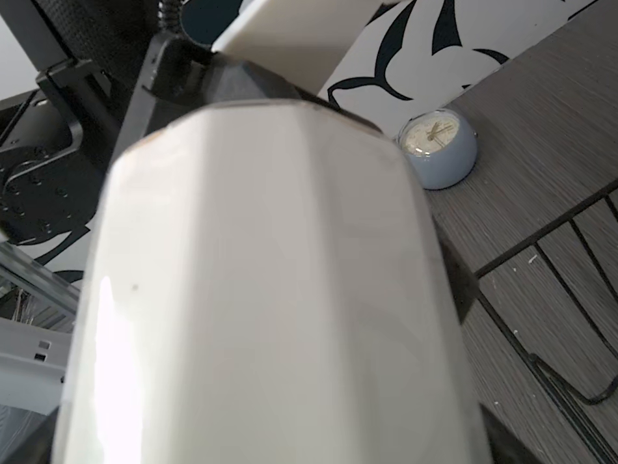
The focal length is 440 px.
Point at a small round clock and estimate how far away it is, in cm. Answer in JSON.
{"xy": [437, 142], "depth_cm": 48.4}
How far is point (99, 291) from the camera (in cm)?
7.4
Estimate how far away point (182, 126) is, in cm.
8.6
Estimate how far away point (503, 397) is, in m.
0.345
